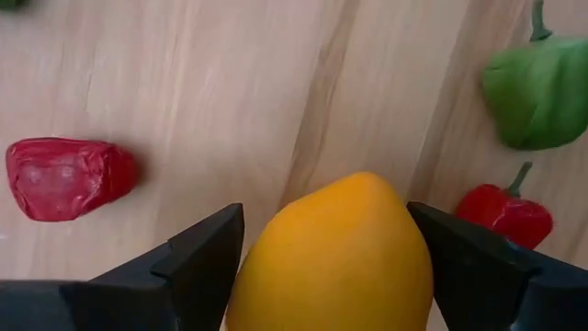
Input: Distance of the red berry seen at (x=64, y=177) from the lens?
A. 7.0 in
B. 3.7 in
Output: B
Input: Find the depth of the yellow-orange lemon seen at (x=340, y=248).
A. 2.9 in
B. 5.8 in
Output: A
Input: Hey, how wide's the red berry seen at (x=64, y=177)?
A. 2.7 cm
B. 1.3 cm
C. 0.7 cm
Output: A
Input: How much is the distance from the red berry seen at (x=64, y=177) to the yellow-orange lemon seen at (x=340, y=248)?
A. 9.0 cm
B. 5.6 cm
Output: A
